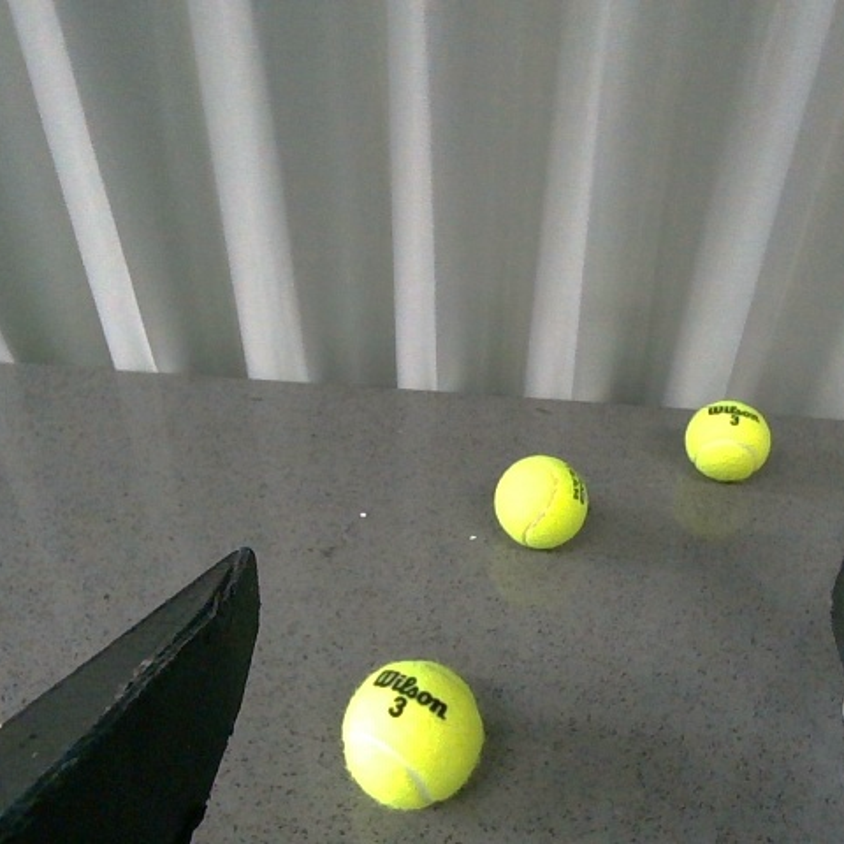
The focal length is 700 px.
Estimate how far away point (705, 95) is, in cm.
57.2
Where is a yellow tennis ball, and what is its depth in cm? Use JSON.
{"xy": [412, 720], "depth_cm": 32.6}
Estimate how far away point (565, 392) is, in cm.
71.9
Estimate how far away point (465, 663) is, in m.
0.42
